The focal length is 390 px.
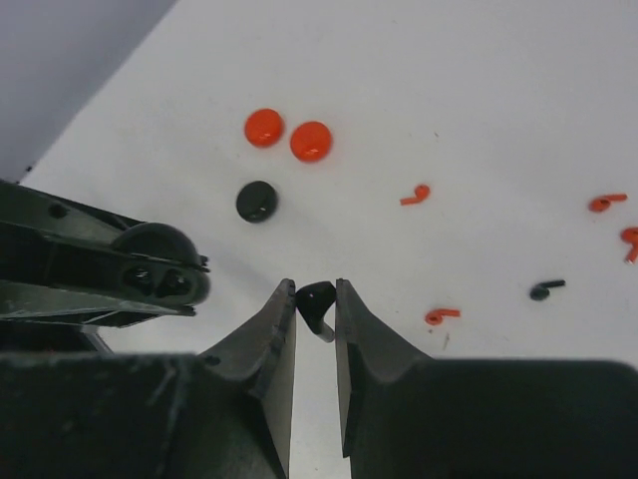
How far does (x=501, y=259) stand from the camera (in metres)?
0.362

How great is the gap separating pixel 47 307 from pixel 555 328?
1.221ft

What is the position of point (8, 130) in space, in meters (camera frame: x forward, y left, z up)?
(0.607, 0.493, 0.177)

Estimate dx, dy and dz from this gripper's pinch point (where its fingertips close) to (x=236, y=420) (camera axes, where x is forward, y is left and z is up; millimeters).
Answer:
(-99, 10, -6)

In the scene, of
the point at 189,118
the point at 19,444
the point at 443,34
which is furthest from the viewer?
the point at 189,118

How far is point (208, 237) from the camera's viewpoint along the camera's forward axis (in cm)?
45.7

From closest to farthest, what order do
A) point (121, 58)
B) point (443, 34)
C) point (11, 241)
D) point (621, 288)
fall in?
1. point (11, 241)
2. point (621, 288)
3. point (443, 34)
4. point (121, 58)

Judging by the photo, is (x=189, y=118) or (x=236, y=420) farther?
(x=189, y=118)

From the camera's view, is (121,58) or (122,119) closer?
(122,119)

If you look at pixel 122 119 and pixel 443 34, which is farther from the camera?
pixel 122 119

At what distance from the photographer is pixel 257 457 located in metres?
0.065

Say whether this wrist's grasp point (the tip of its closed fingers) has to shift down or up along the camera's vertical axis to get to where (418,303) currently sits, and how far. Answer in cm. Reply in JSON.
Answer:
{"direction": "down", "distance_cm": 4.1}

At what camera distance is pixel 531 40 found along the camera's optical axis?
1.393 ft

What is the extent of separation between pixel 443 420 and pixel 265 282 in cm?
39.5

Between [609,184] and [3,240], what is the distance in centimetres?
46.8

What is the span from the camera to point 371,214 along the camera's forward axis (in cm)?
41.2

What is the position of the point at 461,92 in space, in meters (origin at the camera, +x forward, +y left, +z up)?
(0.428, -0.156, 0.166)

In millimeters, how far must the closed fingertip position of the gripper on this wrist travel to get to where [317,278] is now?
256

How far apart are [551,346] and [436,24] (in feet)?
1.259

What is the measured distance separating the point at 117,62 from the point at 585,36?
0.699 metres

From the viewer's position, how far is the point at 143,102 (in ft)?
1.847

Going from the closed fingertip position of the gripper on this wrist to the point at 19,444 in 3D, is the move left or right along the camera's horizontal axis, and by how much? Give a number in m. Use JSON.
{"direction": "left", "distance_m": 0.022}

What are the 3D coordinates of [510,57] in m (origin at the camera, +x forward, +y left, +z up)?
(0.425, -0.211, 0.205)

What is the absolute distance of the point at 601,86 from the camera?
1.271ft

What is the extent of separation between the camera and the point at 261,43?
21.10 inches

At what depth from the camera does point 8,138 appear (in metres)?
0.612

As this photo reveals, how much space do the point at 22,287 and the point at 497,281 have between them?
1.164 ft
